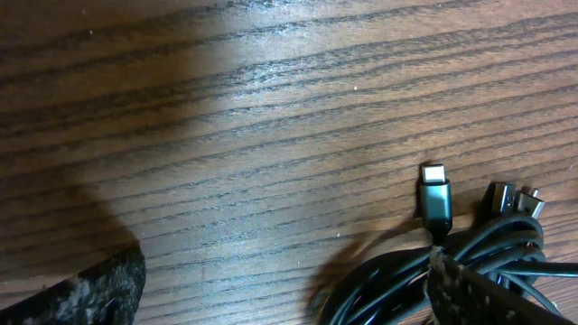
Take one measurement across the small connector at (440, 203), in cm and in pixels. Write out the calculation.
True span ≈ 1.2 cm
Endpoints: (421, 205), (451, 203)
Span in pixels = sqrt((451 - 421)^2 + (205 - 203)^2) = 30 px
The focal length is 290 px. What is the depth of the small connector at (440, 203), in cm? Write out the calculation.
Distance from the camera = focal length * true span / span in pixels = 290 * 1.2 / 30 = 11.6 cm
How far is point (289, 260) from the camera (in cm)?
11.6
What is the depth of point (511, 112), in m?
0.124
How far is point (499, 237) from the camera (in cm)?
11.6
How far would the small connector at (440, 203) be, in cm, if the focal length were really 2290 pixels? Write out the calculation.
Distance from the camera = focal length * true span / span in pixels = 2290 * 1.2 / 30 = 91.6 cm
